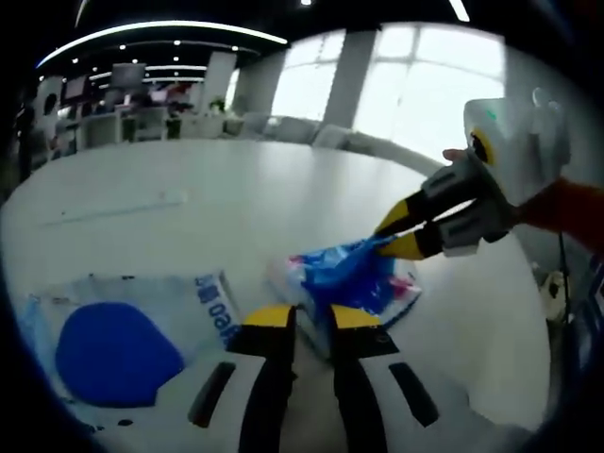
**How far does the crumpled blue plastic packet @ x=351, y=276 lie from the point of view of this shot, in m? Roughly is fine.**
roughly 0.14 meters

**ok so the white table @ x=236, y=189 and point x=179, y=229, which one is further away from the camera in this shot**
the white table @ x=236, y=189

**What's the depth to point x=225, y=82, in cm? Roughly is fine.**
roughly 406 centimeters

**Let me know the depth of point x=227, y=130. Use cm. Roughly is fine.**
roughly 260 centimeters

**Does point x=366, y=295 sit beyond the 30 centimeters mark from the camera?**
nope

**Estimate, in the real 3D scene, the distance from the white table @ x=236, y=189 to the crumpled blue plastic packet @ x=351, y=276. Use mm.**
roughly 258 millimeters

